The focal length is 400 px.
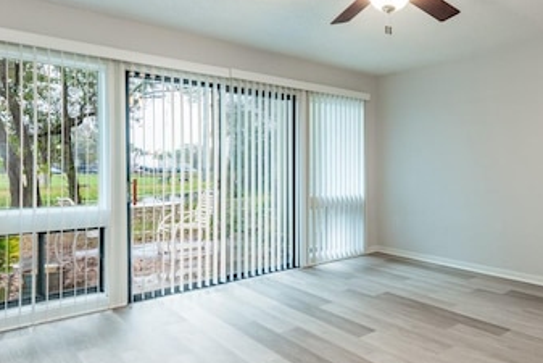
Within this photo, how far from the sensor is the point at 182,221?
13.3 ft

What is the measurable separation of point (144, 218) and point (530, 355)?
3.27 m

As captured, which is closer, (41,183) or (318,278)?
(41,183)

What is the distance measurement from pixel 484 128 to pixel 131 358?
3840 millimetres

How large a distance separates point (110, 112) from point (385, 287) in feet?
9.68

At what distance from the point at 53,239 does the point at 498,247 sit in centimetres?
412

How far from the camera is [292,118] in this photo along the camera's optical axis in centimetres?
470

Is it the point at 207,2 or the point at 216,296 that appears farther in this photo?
the point at 216,296

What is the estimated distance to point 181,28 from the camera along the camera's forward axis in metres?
3.88

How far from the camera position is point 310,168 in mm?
4770

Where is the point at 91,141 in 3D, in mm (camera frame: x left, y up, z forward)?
(1404, 346, 3642)

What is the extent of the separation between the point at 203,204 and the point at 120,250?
0.80 metres

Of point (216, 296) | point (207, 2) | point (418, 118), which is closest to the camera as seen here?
point (207, 2)

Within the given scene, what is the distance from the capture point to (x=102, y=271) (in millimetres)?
3785

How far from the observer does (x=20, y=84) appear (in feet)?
11.0

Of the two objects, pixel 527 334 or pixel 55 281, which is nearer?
pixel 527 334

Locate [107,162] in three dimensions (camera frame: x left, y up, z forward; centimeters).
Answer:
(131, 18, 373)

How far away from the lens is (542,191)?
11.6ft

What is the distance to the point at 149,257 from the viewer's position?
3.96 metres

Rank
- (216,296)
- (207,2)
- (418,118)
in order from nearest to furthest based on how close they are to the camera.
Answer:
1. (207,2)
2. (216,296)
3. (418,118)

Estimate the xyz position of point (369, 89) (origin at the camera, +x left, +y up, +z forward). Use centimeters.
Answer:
(-141, 130, 532)

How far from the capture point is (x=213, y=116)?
414 centimetres

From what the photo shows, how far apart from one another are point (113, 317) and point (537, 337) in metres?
3.23
